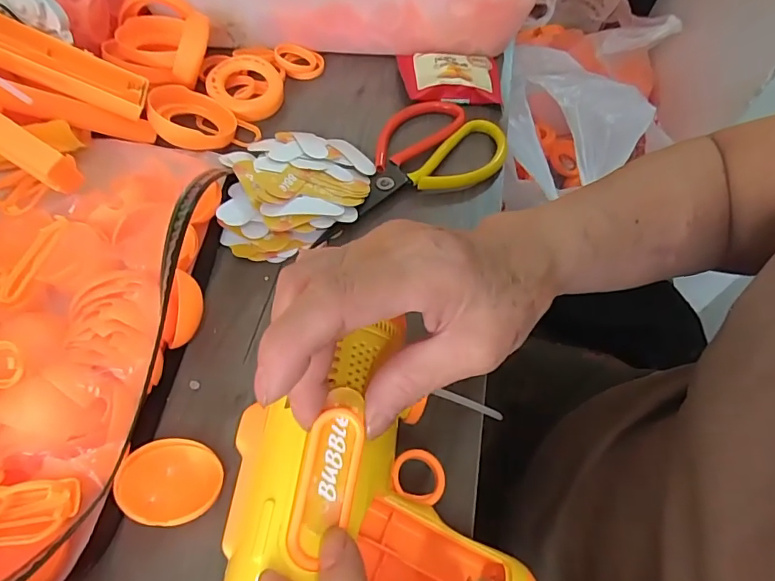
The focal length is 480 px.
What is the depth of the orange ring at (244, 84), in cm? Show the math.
Opposite edges: (205, 87), (284, 87)
True size: about 6.1 cm
Size in the image = 284 - 205 = 79 px
Distance from the camera = focal length * true size / size in the image = 480 * 6.1 / 79 = 37.1 cm
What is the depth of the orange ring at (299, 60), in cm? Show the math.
Opposite edges: (273, 52), (324, 69)
True size: about 4.6 cm
Size in the image = sqrt((324 - 273)^2 + (69 - 52)^2) = 54 px
Distance from the camera = focal length * true size / size in the image = 480 * 4.6 / 54 = 40.9 cm
